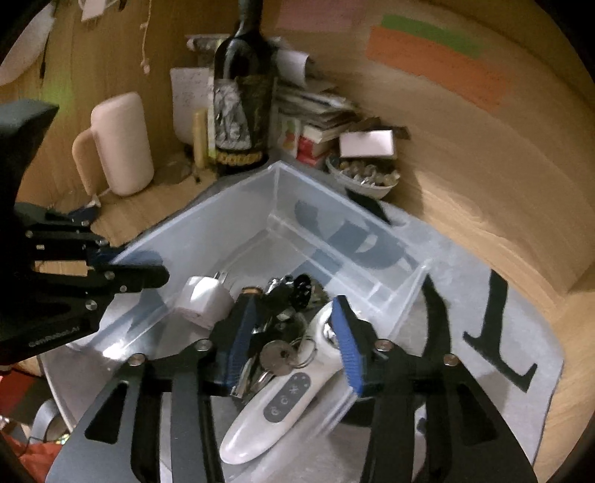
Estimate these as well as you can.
<question>Q: distance between the white plug charger at x=203, y=301 and the pale pink jug at x=119, y=145 (centimetres)?</question>
<answer>25.6cm</answer>
<question>What is the distance between the camera and the white plug charger at x=203, y=301 (centimetres)?</question>
<answer>15.0cm</answer>
<question>distance camera the elephant label at x=242, y=112
Measure in centimetres.</question>
<answer>21.9cm</answer>
<question>please estimate depth for the pale pink jug at x=119, y=145
Measure in centimetres.</question>
<answer>22.3cm</answer>
<question>The spot at x=240, y=208 — depth (centimetres)?</question>
<answer>20.0cm</answer>
<question>please estimate depth for the spot at x=326, y=434
Measure in centimetres.</question>
<answer>12.7cm</answer>
<question>The spot at x=216, y=96 is how far from the camera (centimetres)?</question>
<answer>21.0cm</answer>
<question>does the spot at x=150, y=327 sit further than 22cm away from the lens
True or false?</question>
<answer>false</answer>
